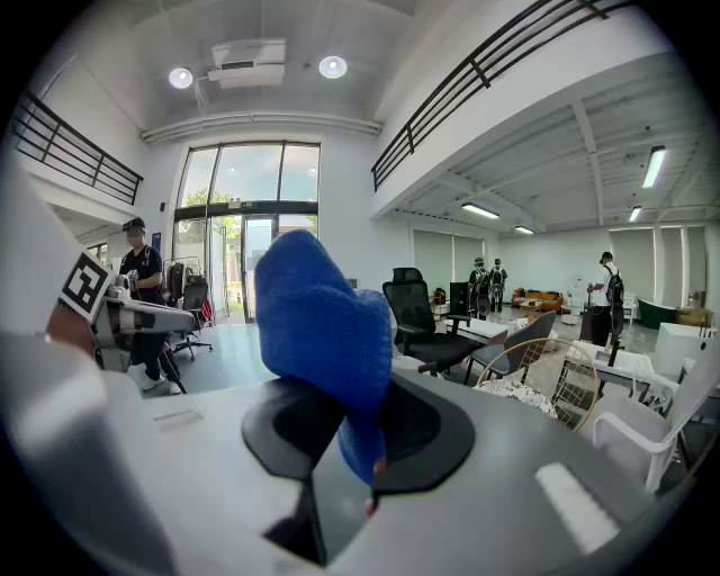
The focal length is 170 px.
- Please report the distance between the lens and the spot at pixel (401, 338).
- 140 centimeters
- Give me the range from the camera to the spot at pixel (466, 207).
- 261 centimeters
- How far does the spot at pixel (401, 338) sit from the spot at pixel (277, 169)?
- 427 centimeters
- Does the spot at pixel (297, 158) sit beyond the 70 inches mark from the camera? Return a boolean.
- true
